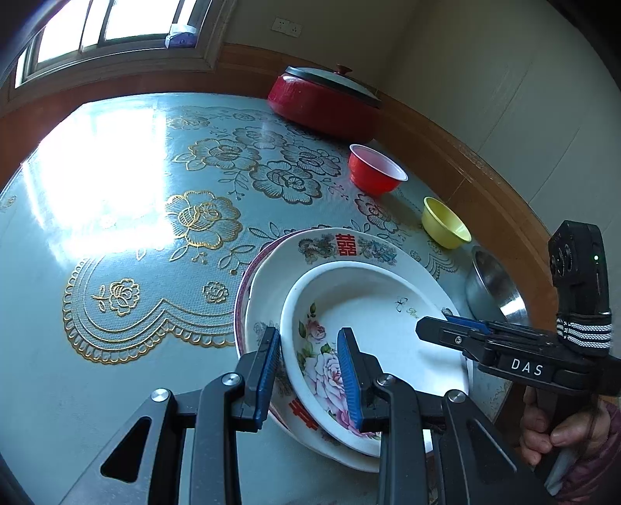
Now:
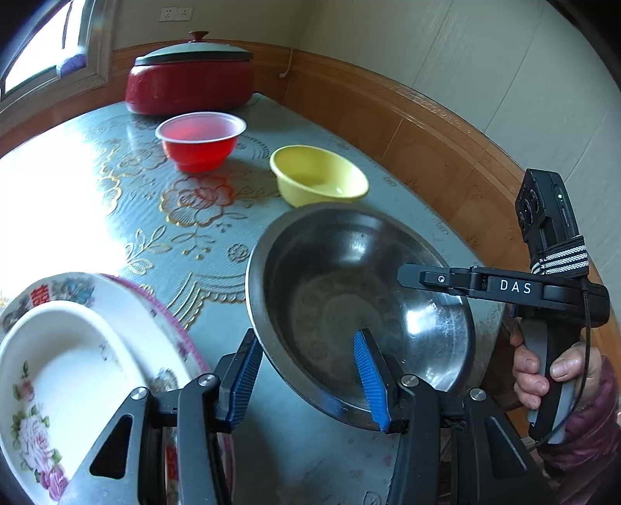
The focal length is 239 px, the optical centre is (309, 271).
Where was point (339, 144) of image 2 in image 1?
[435, 197]
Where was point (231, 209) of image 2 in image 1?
[401, 228]
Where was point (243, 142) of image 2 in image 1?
hidden
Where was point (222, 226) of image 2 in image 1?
[401, 237]
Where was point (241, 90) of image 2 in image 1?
[371, 131]
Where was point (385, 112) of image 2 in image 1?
[451, 170]
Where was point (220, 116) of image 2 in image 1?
[382, 156]
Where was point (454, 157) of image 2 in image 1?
[500, 220]
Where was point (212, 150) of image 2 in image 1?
[388, 182]
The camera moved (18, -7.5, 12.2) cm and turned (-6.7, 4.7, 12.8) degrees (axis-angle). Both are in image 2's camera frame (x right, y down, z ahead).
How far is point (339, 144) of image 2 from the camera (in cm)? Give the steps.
In image 1: (435, 197)
Lens distortion: too large to triangulate
Depth by eye ≈ 44.6 cm
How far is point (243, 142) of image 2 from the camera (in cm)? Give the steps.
In image 1: hidden, so can't triangulate
Depth by eye ≈ 34.3 cm
